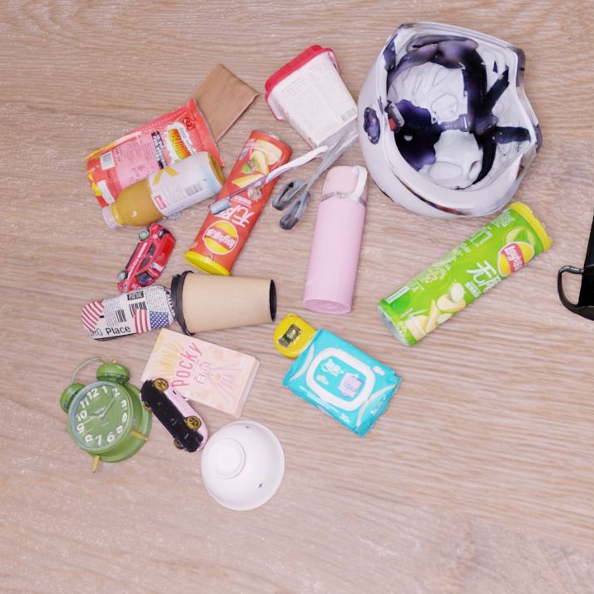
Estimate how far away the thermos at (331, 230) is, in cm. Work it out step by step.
Edges: (348, 166), (326, 313)
Real size across the view: about 20.0 cm
Size in the image = sqrt((348 - 326)^2 + (313 - 166)^2) = 149 px
Focal length: about 760 px
Distance from the camera = focal length * real size / size in the image = 760 * 20.0 / 149 = 102.0 cm
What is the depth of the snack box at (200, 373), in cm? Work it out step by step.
Edges: (152, 351), (250, 388)
Real size across the view: about 14.8 cm
Size in the image = sqrt((250 - 152)^2 + (388 - 351)^2) = 105 px
Distance from the camera = focal length * real size / size in the image = 760 * 14.8 / 105 = 107.1 cm
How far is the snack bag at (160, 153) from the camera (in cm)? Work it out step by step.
Edges: (92, 190), (211, 131)
Real size across the view: about 20.8 cm
Size in the image = sqrt((211 - 92)^2 + (190 - 131)^2) = 133 px
Distance from the camera = focal length * real size / size in the image = 760 * 20.8 / 133 = 118.9 cm
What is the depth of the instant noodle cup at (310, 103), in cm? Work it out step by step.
Edges: (285, 63), (337, 133)
Real size across the view: about 12.5 cm
Size in the image = sqrt((337 - 285)^2 + (133 - 63)^2) = 87 px
Distance from the camera = focal length * real size / size in the image = 760 * 12.5 / 87 = 109.2 cm
